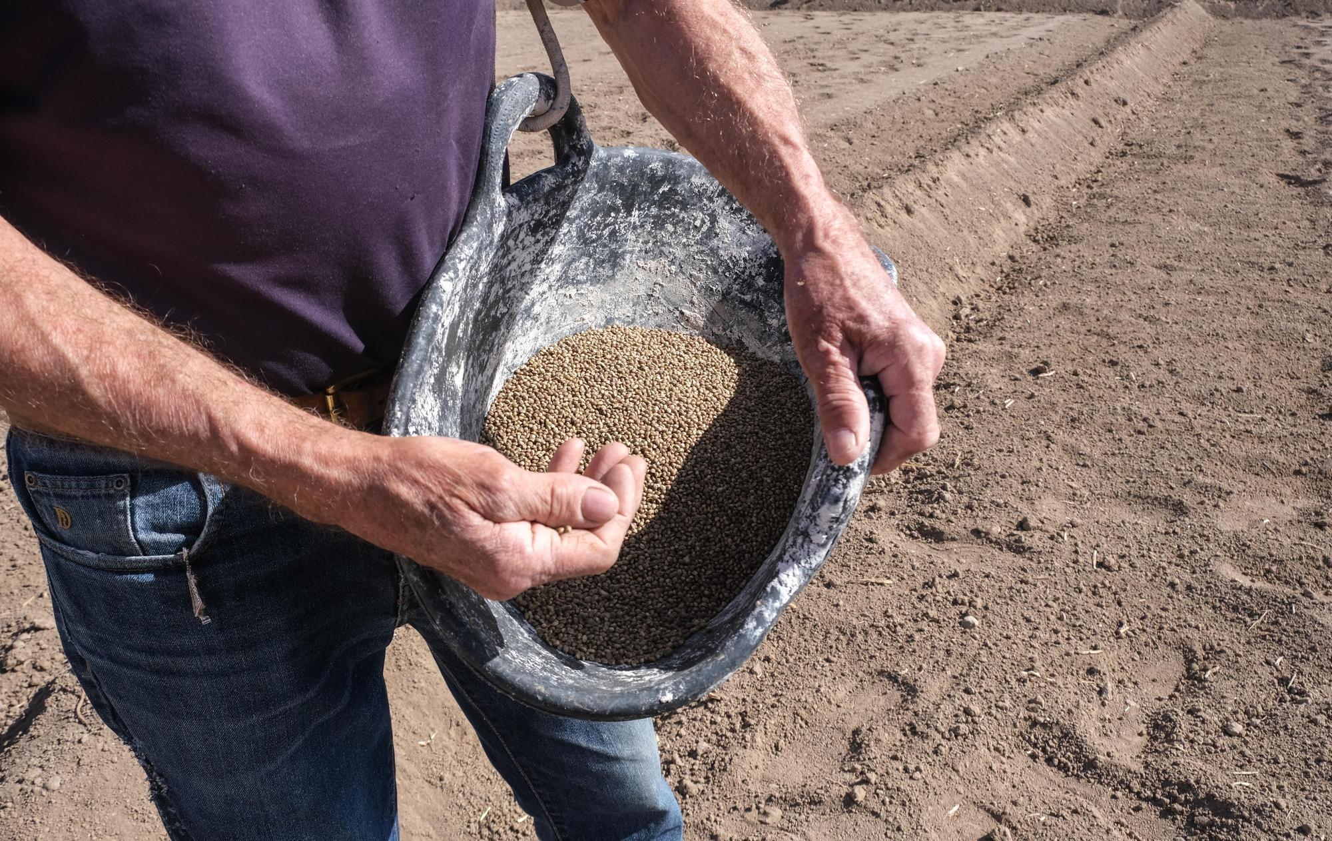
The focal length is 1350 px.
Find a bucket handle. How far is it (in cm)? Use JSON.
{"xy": [509, 122], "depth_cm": 79.8}
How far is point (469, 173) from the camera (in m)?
0.808
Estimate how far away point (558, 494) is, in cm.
66.7
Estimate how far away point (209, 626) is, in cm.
73.4
